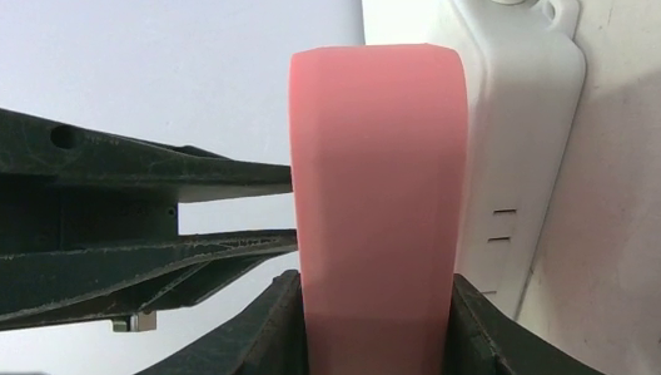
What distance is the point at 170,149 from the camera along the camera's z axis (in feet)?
0.643

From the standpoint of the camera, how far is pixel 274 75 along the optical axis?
80.1cm

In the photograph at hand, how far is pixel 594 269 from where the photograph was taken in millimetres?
147

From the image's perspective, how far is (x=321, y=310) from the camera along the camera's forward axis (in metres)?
0.114

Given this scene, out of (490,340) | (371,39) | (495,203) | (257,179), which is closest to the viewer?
(490,340)

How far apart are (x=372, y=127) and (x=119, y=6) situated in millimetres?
790

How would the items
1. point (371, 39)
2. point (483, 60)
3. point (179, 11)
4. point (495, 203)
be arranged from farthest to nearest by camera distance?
point (179, 11) > point (371, 39) > point (495, 203) > point (483, 60)

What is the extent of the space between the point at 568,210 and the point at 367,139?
95mm

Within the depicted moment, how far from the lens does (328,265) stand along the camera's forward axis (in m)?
0.109

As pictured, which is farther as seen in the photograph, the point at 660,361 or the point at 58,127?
the point at 58,127

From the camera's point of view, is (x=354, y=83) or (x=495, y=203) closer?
(x=354, y=83)

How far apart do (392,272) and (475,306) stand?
18 mm

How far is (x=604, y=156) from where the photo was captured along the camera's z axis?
0.457 ft

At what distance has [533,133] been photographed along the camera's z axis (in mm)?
155

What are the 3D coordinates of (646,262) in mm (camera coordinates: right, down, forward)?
(75, 18, 121)

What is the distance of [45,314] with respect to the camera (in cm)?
18.5

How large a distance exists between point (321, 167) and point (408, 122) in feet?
0.058

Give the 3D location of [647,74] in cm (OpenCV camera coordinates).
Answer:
(7.3, -2.6, 11.8)

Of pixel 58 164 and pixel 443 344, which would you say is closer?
pixel 443 344

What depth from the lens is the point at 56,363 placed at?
805 mm

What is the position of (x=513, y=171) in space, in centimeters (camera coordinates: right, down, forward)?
(5.6, -0.5, 16.2)

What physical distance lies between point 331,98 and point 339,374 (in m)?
0.064

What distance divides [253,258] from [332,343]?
0.102 metres
